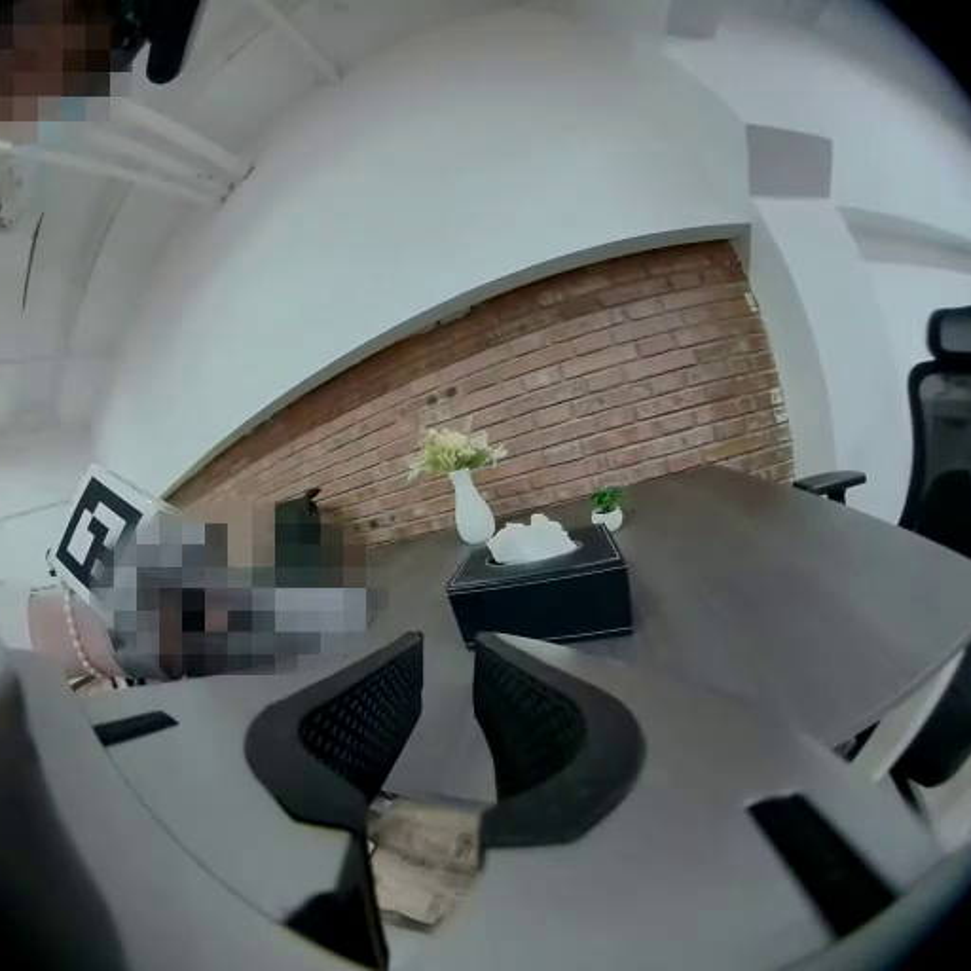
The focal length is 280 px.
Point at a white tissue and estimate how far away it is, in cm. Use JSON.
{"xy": [541, 541], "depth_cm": 33.9}
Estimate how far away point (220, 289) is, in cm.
95.5
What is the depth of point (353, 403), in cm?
101.4
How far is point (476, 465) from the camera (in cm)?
73.2
